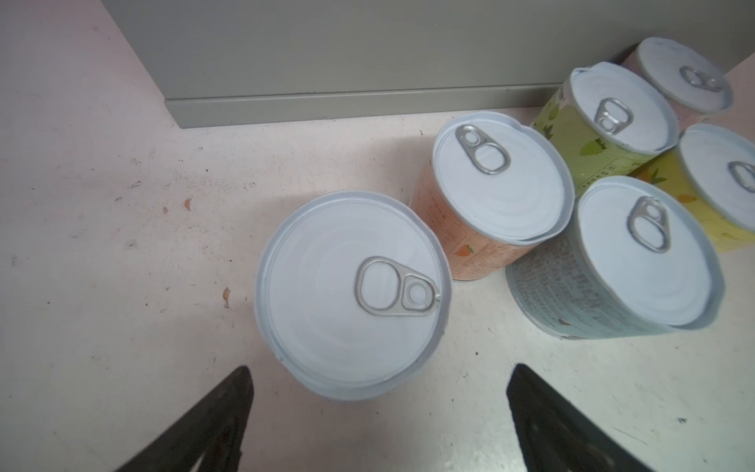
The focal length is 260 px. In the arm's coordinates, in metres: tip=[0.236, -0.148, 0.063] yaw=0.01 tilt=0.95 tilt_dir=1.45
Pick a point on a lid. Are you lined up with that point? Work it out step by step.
Lid: at (352, 300)
Where the gripper would land if it went straight down: (378, 384)
Error right in the picture ~ -0.011 m
Error up in the picture ~ 0.026 m
Picture right, in the arm's axes = (cos(yaw), sin(yaw)) = (cos(0.01), sin(0.01)) = (1.000, 0.010)
Picture up, in the arm's axes = (-sin(yaw), cos(yaw)) = (-0.010, 1.000)
Move = error right * picture right + error up * picture up = -0.011 * (1.000, 0.010) + 0.026 * (-0.010, 1.000) = (-0.011, 0.026) m
Target = tip + move = (0.236, -0.148) + (-0.011, 0.026) = (0.225, -0.122) m
Distance to move = sqrt((-0.011)**2 + 0.026**2) = 0.028 m
Lined up (within 0.02 m)? 0.028 >= 0.02, so no
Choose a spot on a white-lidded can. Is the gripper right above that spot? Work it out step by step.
White-lidded can: at (627, 276)
Where the gripper would land if it went straight down: (378, 384)
Error right in the picture ~ 0.115 m
Error up in the picture ~ 0.039 m
Picture right, in the arm's axes = (cos(yaw), sin(yaw)) = (cos(0.01), sin(0.01)) = (1.000, 0.010)
Picture up, in the arm's axes = (-sin(yaw), cos(yaw)) = (-0.010, 1.000)
Move = error right * picture right + error up * picture up = 0.115 * (1.000, 0.010) + 0.039 * (-0.010, 1.000) = (0.115, 0.040) m
Target = tip + move = (0.236, -0.148) + (0.115, 0.040) = (0.351, -0.108) m
Distance to move = sqrt(0.115**2 + 0.040**2) = 0.122 m
Lined up (within 0.02 m)? 0.122 >= 0.02, so no
